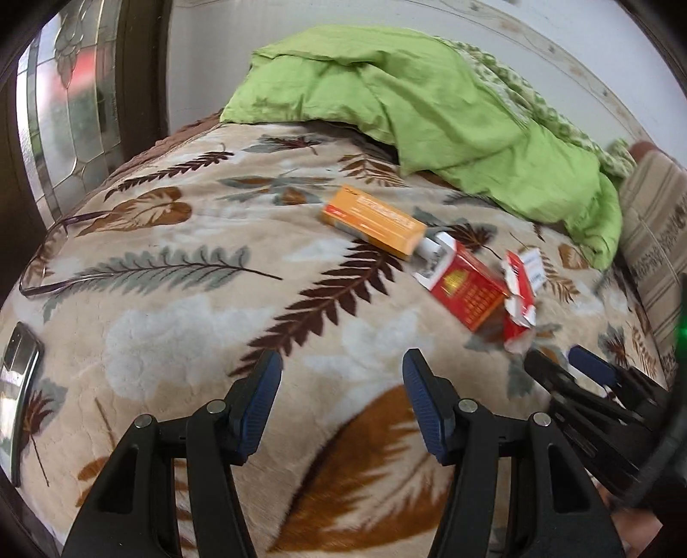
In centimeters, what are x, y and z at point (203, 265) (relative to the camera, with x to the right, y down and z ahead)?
(-12.7, -1.9, 21.7)

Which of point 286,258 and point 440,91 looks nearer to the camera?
point 286,258

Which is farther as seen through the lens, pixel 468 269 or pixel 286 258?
pixel 286 258

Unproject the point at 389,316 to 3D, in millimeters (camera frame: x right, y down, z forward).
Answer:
(40, 26, 223)

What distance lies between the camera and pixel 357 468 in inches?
5.15

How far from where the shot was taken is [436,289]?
247 mm

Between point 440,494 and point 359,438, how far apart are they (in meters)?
0.070

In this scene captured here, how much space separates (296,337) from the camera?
190 millimetres

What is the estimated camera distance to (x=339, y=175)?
391mm

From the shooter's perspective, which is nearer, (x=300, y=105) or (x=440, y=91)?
(x=440, y=91)

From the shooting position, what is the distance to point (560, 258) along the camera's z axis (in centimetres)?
39.4

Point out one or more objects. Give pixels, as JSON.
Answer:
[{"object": "phone", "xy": [17, 378]}]

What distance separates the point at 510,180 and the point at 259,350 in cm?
58.1

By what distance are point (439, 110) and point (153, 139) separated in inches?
35.99

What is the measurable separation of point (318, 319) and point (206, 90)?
991 mm

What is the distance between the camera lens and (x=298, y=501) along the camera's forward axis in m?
0.110

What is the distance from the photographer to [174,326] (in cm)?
16.9

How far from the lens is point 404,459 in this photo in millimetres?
139
